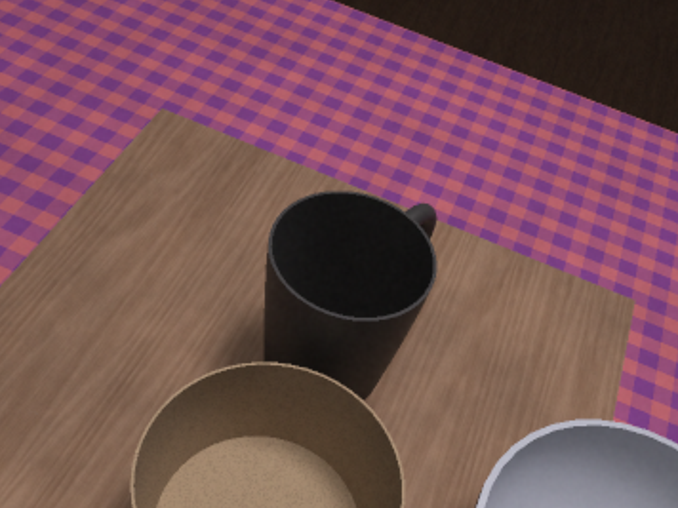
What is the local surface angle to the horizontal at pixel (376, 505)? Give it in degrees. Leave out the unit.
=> 82
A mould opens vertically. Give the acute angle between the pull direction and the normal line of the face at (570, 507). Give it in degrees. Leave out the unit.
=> 46
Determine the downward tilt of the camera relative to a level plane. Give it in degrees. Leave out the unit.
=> 47
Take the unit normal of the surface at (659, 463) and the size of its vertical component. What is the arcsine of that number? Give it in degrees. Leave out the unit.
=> 11
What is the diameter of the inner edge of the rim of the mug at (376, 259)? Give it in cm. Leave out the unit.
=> 7.3
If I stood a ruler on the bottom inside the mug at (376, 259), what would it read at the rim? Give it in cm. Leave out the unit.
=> 8.6
